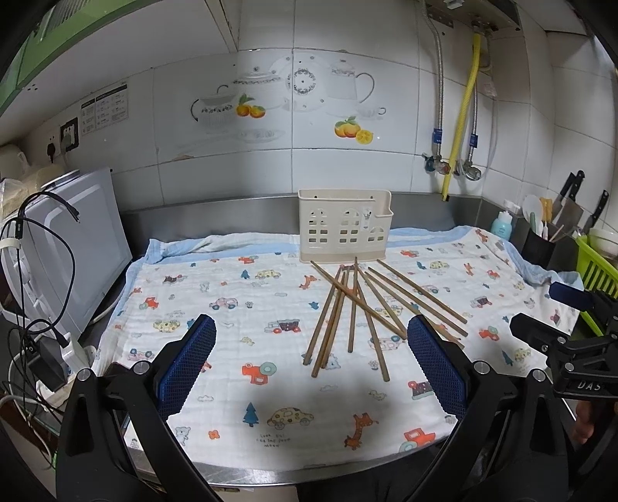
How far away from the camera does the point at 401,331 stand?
330mm

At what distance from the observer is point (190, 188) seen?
1.674ft

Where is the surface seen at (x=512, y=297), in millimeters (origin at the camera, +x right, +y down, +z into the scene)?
(442, 106, 376)

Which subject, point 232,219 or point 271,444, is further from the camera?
point 232,219

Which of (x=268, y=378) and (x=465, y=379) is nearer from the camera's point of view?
(x=465, y=379)

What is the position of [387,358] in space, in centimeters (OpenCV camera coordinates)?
(10.6, 15.1, 29.4)

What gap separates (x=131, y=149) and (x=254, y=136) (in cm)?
32.0

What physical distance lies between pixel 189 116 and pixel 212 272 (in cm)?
36.0

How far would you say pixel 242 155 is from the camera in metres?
0.500

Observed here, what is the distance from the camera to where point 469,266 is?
48.7 cm

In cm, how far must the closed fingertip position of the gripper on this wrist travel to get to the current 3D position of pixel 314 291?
29.5

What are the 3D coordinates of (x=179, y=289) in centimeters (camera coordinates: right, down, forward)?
(-25.8, 7.8, 40.8)

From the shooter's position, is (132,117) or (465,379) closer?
(465,379)

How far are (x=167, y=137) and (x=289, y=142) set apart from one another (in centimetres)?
29.6

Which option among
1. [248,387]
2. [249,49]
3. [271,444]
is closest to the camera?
[271,444]

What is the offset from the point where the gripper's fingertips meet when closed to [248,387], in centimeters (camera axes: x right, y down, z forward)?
(-7.8, 13.6, 12.2)

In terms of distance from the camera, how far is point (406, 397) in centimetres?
23.6

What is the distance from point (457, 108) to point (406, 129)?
0.676 ft

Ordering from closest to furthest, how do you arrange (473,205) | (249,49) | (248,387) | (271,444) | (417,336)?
(417,336)
(271,444)
(248,387)
(249,49)
(473,205)

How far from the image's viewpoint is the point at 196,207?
51.0cm

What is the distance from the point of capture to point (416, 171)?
595 millimetres

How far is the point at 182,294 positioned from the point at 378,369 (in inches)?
14.22

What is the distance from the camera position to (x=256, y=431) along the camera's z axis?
7.90 inches

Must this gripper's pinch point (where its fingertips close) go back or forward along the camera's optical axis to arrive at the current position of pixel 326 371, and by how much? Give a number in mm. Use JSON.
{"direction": "forward", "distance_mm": 149}

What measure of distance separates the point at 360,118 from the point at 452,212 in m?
0.410

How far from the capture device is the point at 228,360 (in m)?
0.286

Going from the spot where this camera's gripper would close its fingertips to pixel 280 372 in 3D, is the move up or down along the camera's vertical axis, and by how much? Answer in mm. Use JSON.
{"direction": "down", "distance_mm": 123}
